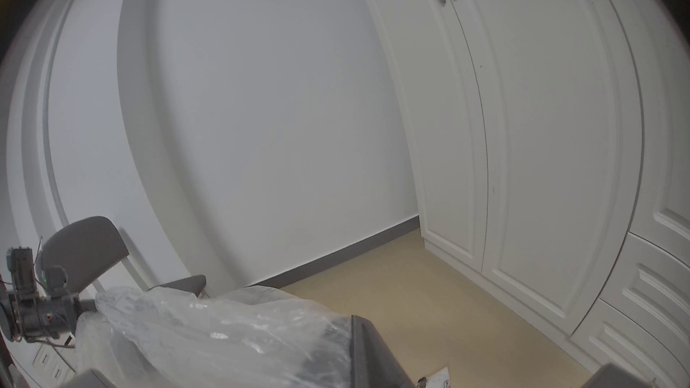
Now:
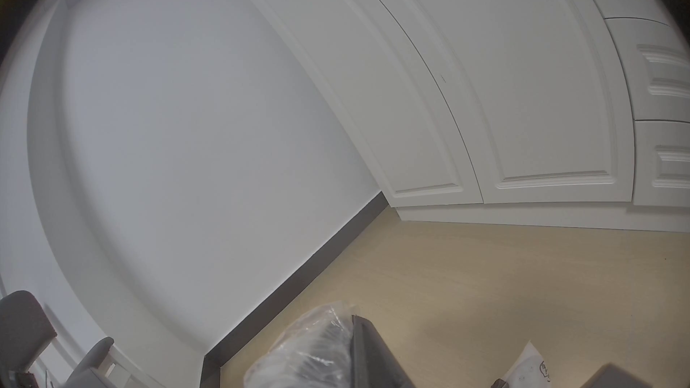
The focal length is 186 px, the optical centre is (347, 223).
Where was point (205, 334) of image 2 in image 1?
[249, 273]
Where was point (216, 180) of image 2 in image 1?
[298, 168]
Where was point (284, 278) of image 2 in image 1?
[322, 254]
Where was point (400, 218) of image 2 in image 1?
[424, 246]
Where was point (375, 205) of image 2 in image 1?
[409, 224]
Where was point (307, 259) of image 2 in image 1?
[344, 246]
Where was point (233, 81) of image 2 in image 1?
[334, 84]
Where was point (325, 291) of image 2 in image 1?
[349, 276]
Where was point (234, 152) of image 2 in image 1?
[319, 149]
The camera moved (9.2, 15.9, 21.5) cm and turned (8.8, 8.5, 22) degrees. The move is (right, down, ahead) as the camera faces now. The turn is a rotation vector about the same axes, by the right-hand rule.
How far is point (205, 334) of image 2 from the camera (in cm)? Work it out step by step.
Same point in image 1: (249, 273)
Lens distortion: too large to triangulate
Estimated depth ≈ 59.4 cm
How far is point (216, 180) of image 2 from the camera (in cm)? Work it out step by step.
Same point in image 1: (298, 168)
Lens distortion: too large to triangulate
Estimated depth ≈ 62.3 cm
